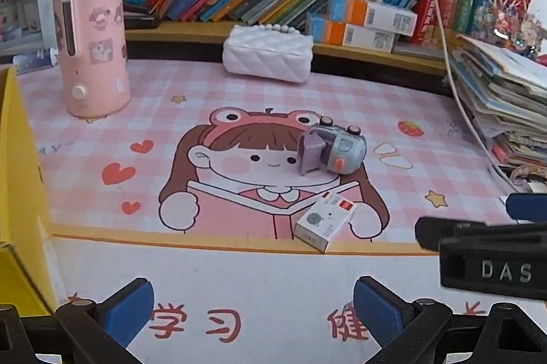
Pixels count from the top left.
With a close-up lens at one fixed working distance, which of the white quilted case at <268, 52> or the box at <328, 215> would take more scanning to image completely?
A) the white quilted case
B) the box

A) the white quilted case

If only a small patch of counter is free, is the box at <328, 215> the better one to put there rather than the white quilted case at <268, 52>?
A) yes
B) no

A) yes

